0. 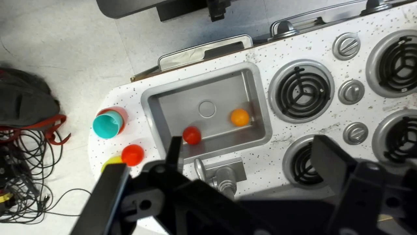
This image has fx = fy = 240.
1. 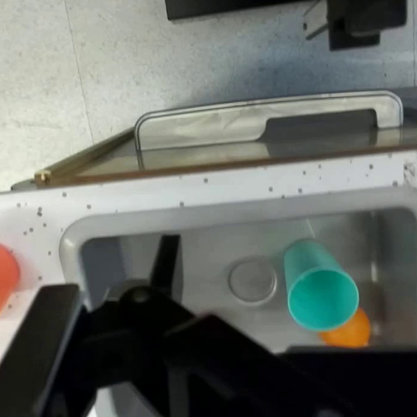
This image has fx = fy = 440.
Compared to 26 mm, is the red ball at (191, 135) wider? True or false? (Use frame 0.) true
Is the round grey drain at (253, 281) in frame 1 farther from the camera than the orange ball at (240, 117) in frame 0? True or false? false
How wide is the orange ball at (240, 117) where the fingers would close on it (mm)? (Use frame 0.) ~45 mm
